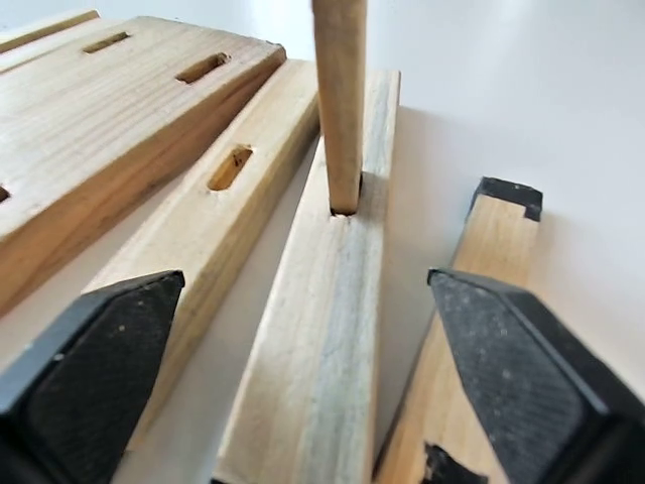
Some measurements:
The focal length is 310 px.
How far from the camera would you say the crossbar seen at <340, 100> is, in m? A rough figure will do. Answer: ~0.08 metres
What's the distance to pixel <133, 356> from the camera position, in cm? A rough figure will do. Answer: ~7 centimetres
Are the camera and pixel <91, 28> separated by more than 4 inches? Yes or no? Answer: Yes
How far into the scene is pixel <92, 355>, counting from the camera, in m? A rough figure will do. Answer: ~0.06 metres
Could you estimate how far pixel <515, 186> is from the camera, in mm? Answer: ~132 millimetres
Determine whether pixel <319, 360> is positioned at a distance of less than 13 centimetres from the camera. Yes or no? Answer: Yes
